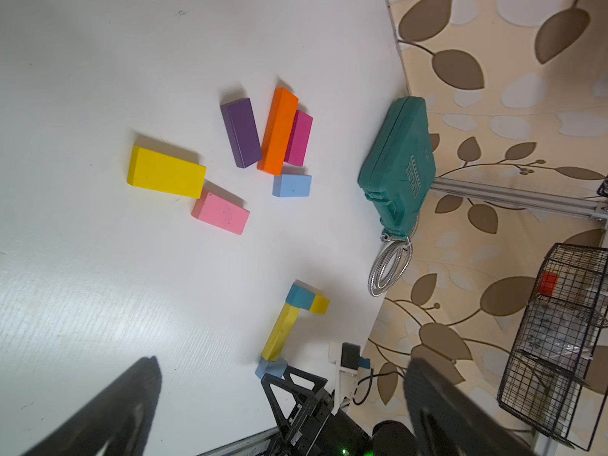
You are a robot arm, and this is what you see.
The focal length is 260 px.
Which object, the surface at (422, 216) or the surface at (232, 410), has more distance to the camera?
surface at (422, 216)
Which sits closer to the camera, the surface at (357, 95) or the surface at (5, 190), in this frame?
surface at (5, 190)
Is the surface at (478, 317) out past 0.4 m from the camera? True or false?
true
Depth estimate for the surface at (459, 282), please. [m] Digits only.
0.780
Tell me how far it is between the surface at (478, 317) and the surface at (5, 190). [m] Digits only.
0.916
